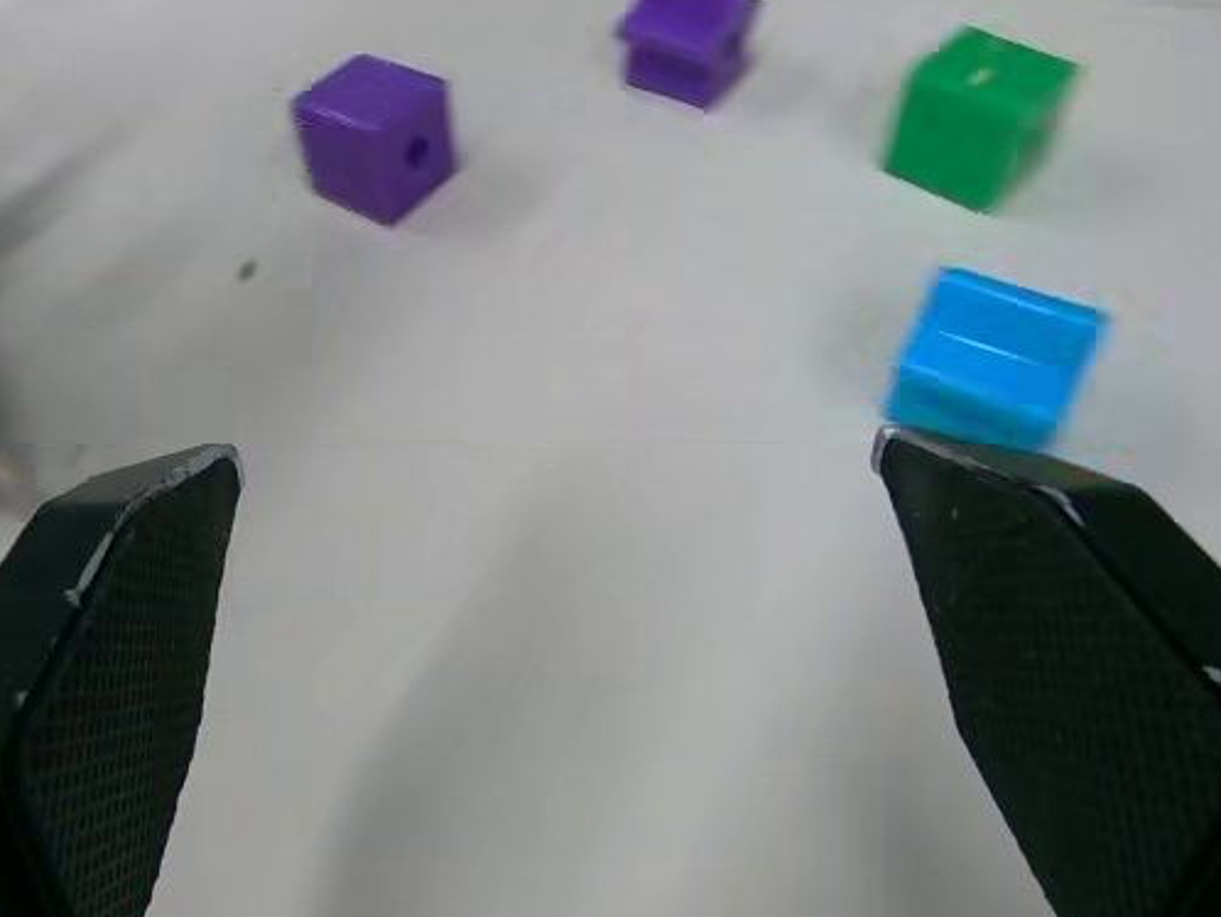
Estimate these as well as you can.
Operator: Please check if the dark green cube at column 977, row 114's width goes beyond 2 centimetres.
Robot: yes
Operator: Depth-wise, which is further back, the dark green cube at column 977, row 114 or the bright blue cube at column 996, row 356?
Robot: the dark green cube
